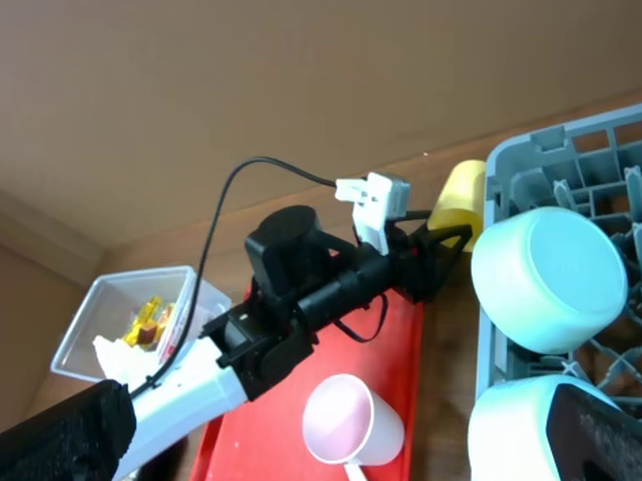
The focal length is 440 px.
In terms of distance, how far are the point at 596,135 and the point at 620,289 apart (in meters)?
0.156

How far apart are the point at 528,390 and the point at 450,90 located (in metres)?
0.374

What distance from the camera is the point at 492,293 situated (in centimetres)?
33.3

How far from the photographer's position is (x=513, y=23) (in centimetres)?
43.9

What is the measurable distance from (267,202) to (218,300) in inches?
8.11

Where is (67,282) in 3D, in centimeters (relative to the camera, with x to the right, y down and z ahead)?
(-61.0, 10.2, 108.2)

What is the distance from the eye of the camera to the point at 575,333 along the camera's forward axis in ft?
1.012

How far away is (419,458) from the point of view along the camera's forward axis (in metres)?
0.414

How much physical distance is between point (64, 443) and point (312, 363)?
492 millimetres

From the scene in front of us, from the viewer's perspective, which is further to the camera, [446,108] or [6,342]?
[6,342]

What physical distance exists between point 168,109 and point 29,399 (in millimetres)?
746

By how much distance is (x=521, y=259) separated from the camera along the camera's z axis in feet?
1.028

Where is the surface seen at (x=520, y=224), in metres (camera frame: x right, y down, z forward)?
(0.150, -0.012, 0.327)

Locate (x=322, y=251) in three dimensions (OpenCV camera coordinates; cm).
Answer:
(0.2, 1.0, 39.8)

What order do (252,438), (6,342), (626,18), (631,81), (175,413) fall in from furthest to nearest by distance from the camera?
(6,342), (252,438), (631,81), (626,18), (175,413)

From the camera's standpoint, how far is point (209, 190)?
31.88 inches

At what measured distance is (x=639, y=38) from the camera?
42.2cm

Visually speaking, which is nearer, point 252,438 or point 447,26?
point 447,26

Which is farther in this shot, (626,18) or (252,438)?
(252,438)

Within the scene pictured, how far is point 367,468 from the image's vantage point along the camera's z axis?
17.12 inches

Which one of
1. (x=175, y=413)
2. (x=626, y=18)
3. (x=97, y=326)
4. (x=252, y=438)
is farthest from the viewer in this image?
(x=97, y=326)

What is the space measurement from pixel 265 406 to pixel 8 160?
0.694 m

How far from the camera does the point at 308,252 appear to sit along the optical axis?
0.389 metres
